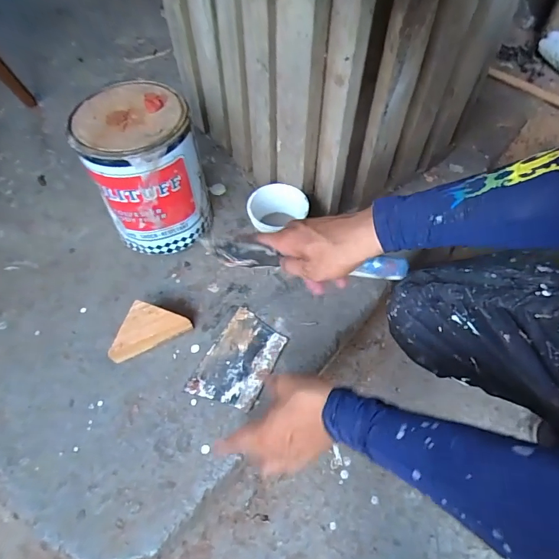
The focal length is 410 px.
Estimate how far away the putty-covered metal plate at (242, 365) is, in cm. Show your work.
Opposite edges: (252, 312), (197, 396)
True span ~ 14.6 cm
Apparent span = sqrt((252 - 197)**2 + (396 - 312)**2) = 100 px
Depth = focal length * true span / apparent span = 410 * 14.6 / 100 = 59.9 cm
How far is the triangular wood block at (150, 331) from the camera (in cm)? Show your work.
Opposite edges: (109, 358), (189, 319)
True span ~ 12.7 cm
Apparent span = sqrt((189 - 109)**2 + (358 - 319)**2) = 89 px
Depth = focal length * true span / apparent span = 410 * 12.7 / 89 = 58.5 cm
